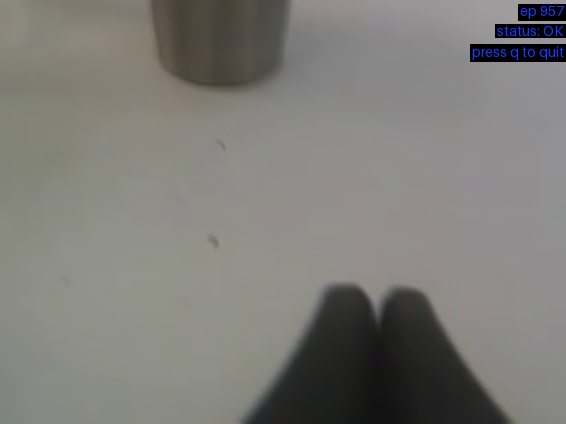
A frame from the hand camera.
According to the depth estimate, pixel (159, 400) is 298 mm from the camera.
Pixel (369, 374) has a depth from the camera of 95 mm.
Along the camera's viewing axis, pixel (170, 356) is 310 mm out.
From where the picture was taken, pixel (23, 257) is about 342 mm away.
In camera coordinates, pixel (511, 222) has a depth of 367 mm.
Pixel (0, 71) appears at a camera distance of 432 mm.
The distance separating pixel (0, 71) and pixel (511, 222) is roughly 240 mm.
